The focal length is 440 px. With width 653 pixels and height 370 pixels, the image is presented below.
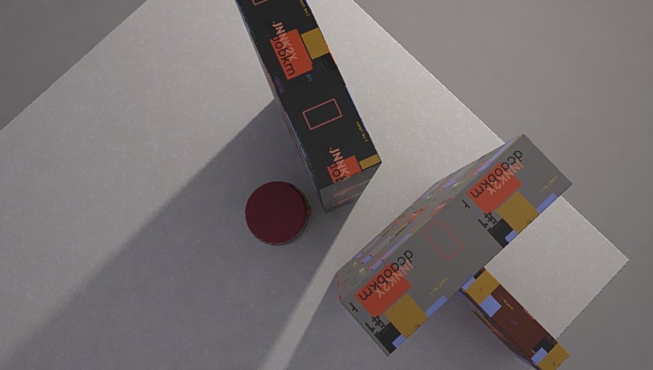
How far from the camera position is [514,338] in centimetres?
51.8

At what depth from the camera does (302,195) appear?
0.546 metres

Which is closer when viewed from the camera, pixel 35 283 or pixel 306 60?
pixel 306 60

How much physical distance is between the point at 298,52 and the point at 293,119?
5.4 cm

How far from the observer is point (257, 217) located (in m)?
0.526

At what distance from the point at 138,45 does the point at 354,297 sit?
0.541m

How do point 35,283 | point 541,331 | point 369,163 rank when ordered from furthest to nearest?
point 35,283, point 541,331, point 369,163

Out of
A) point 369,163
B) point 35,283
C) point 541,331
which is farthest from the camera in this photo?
point 35,283

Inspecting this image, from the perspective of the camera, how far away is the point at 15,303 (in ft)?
2.023

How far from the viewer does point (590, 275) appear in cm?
61.2

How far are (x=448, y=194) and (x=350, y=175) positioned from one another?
99 mm

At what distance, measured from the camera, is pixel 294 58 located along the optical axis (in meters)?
0.340

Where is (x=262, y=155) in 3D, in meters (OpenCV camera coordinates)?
(-0.094, -0.043, 0.639)

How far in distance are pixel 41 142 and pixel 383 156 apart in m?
0.504

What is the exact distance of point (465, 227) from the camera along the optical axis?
0.332m

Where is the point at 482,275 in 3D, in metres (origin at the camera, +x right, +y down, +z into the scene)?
(0.188, 0.109, 0.527)

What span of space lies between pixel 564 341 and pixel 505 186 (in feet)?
3.785

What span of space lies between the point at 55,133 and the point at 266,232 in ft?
1.230

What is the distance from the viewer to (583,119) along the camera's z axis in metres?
1.333

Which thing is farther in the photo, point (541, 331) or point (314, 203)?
point (314, 203)

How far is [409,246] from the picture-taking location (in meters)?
0.331

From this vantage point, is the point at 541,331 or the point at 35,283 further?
the point at 35,283

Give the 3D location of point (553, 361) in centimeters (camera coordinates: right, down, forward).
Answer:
(26.6, 20.6, 51.4)
